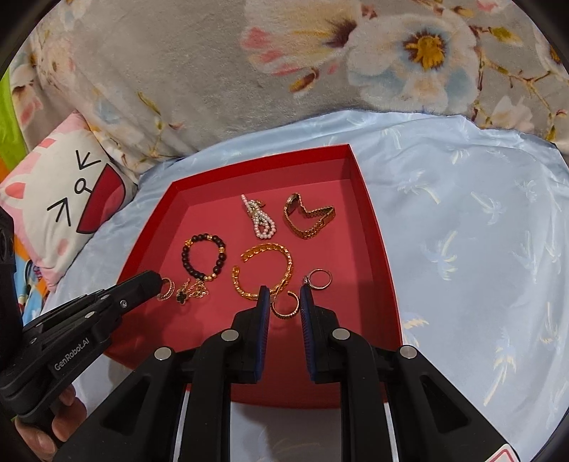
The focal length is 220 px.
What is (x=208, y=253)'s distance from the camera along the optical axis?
23.4 centimetres

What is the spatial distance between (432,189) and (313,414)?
0.793 feet

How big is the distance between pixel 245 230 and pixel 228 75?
256mm

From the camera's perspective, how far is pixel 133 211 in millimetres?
339

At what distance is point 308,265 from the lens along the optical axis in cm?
19.6

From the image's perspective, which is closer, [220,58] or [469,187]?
[469,187]

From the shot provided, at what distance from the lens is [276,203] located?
0.850 feet

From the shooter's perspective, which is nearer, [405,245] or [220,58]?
[405,245]

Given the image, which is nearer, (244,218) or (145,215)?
(244,218)

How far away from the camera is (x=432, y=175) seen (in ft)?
0.676

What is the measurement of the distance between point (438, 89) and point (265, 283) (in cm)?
37.5

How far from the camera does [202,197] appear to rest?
11.58 inches

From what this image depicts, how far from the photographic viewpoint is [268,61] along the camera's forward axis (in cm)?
24.7

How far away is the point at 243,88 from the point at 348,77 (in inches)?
6.55

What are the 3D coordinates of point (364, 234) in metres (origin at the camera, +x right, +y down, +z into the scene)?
(0.075, -0.004, 0.200)

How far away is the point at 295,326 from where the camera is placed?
16.3 centimetres

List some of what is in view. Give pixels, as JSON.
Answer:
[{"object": "bangle", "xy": [265, 272]}, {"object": "gold hoop earring", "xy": [285, 306]}, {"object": "wide gold ring", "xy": [166, 289]}, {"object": "cat-face pillow", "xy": [71, 185]}]

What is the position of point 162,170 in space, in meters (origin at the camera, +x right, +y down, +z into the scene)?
(-0.272, -0.152, 0.416)
